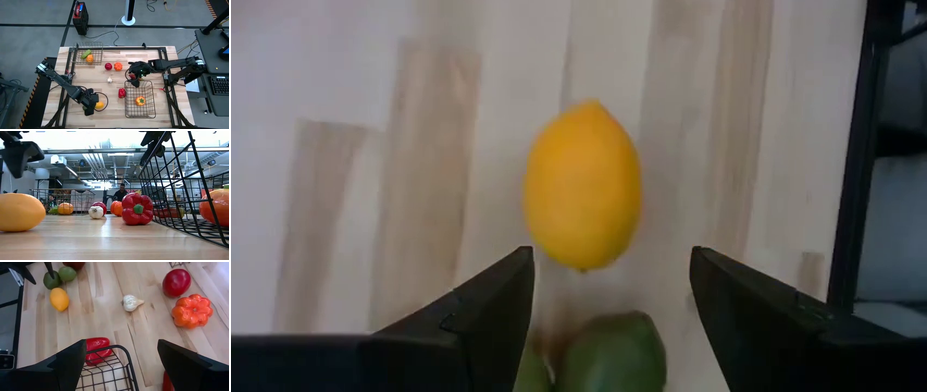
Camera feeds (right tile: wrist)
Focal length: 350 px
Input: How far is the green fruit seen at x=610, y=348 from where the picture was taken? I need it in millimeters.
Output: roughly 164 mm
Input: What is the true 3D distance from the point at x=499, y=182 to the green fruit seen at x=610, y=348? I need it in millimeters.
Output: roughly 102 mm
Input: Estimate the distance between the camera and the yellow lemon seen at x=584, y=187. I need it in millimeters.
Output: roughly 144 mm
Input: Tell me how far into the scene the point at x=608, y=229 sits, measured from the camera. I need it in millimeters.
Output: roughly 148 mm
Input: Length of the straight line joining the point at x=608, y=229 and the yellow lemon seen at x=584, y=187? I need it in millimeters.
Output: roughly 21 mm
